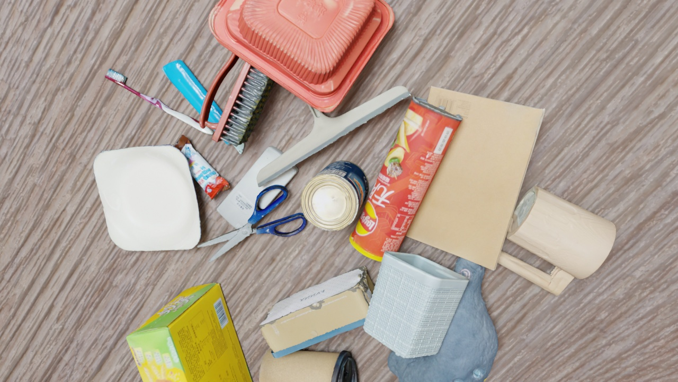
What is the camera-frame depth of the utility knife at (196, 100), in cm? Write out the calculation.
Edges: (168, 62), (242, 152)
Real span parallel to the image plane: about 17.0 cm
Span in the image = sqrt((242 - 168)^2 + (152 - 62)^2) = 117 px
Focal length: about 490 px
Distance = focal length * real span / span in the image = 490 * 17.0 / 117 = 71.2 cm
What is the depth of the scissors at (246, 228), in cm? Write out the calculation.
Edges: (197, 247), (287, 190)
Real span parallel to the image plane: about 15.7 cm
Span in the image = sqrt((287 - 197)^2 + (247 - 190)^2) = 107 px
Distance = focal length * real span / span in the image = 490 * 15.7 / 107 = 71.9 cm
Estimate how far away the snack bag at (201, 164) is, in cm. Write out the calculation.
Edges: (179, 138), (226, 190)
Real span parallel to the image plane: about 10.4 cm
Span in the image = sqrt((226 - 179)^2 + (190 - 138)^2) = 70 px
Distance = focal length * real span / span in the image = 490 * 10.4 / 70 = 72.8 cm
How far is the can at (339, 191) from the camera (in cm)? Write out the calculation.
Edges: (336, 161), (335, 230)
Real span parallel to the image plane: about 9.3 cm
Span in the image = sqrt((336 - 335)^2 + (230 - 161)^2) = 69 px
Distance = focal length * real span / span in the image = 490 * 9.3 / 69 = 66.0 cm
